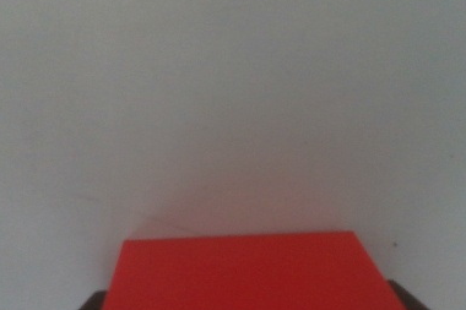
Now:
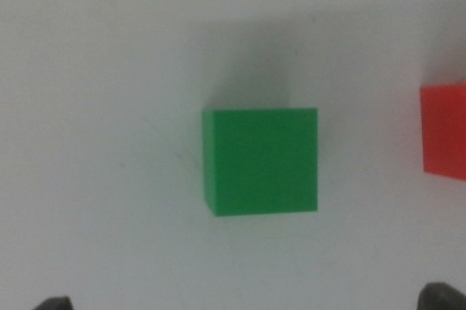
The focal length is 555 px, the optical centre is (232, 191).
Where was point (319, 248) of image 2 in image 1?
out of view
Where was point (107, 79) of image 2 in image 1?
out of view
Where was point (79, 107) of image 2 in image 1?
out of view
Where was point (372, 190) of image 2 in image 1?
out of view
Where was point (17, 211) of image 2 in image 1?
out of view
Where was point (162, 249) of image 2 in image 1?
out of view
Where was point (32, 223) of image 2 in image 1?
out of view
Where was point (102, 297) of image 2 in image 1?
out of view
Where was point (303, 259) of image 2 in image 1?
out of view
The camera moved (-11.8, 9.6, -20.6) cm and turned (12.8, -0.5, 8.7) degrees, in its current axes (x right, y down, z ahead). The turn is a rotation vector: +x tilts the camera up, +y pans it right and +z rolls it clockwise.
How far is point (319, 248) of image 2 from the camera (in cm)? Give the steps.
Match in image 1: out of view, so can't triangulate
Depth ≈ 31.2 cm
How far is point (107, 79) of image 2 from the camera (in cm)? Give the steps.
Match in image 1: out of view, so can't triangulate
Depth ≈ 28.3 cm
